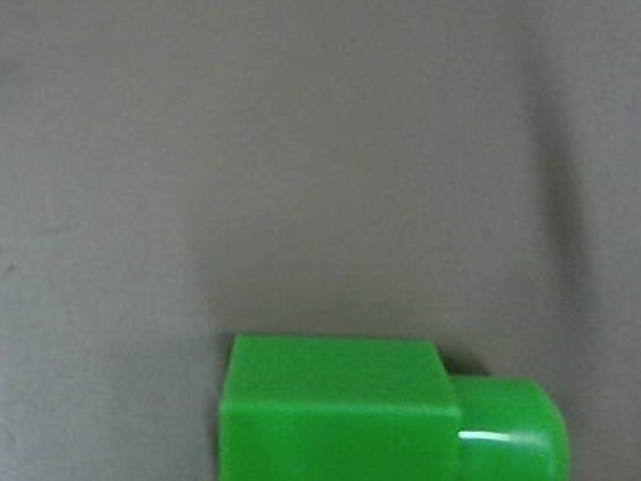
Operator: How far is the point at [310, 67] from me, looking through this camera?
Robot: 144 millimeters
Operator: Please estimate how far the point at [147, 319] lies from the point at [485, 103].
Robot: 74 millimeters
Operator: For this image, determine the depth of the point at [29, 83].
Robot: 144 millimeters
Operator: Check whether the distance from the camera to the point at [618, 349] exceeds 280 millimeters. (yes/no)
Robot: no
